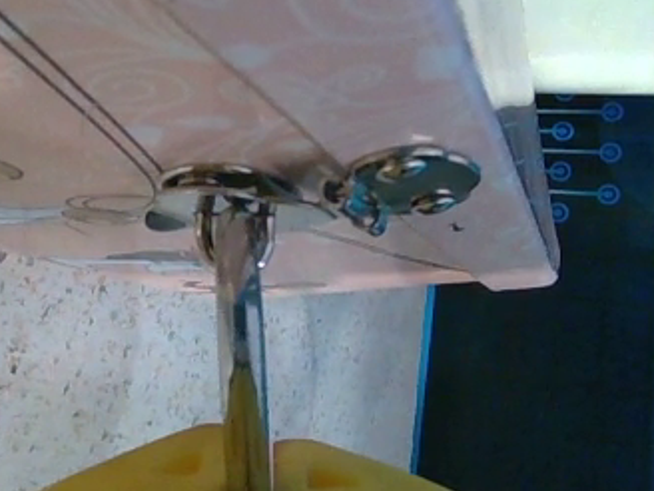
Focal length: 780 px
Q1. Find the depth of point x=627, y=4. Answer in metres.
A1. The distance from the camera to point x=627, y=4 is 0.46 m.

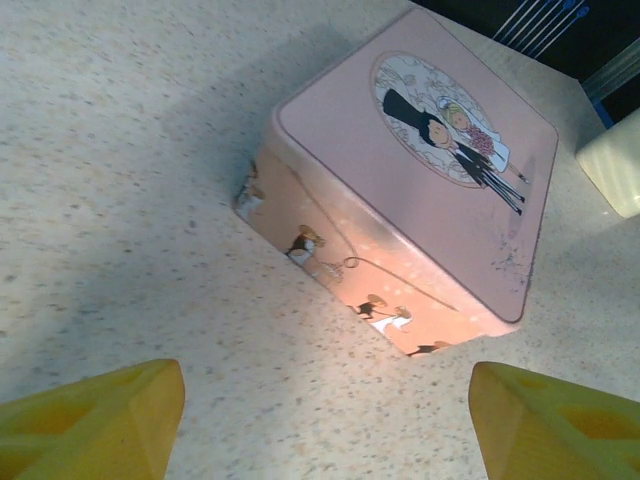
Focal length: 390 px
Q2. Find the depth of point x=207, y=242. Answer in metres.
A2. The distance from the camera to point x=207, y=242 is 0.24 m.

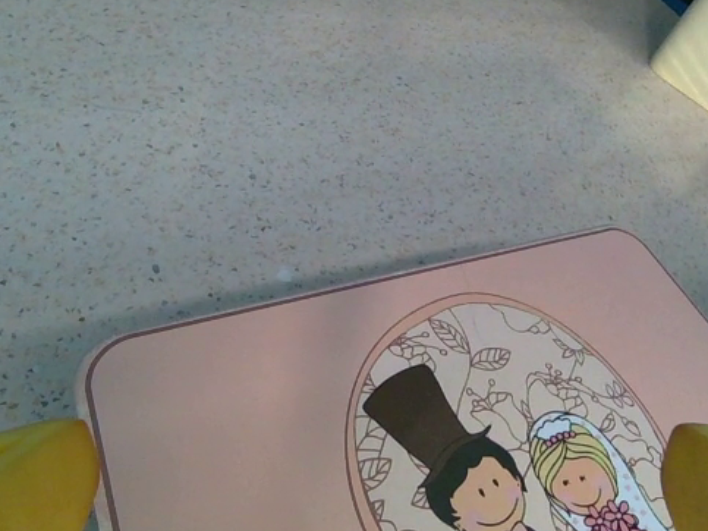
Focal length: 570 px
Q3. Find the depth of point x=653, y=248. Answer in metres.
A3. The distance from the camera to point x=653, y=248 is 0.41 m.

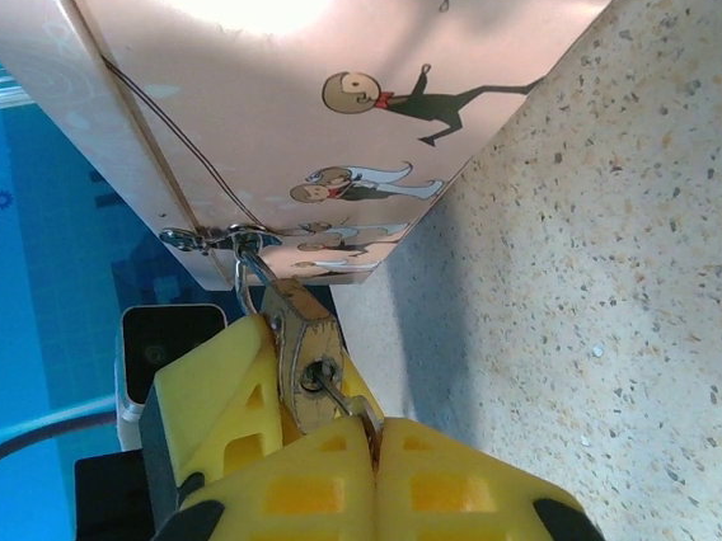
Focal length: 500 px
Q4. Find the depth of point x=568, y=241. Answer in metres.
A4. The distance from the camera to point x=568, y=241 is 0.16 m.

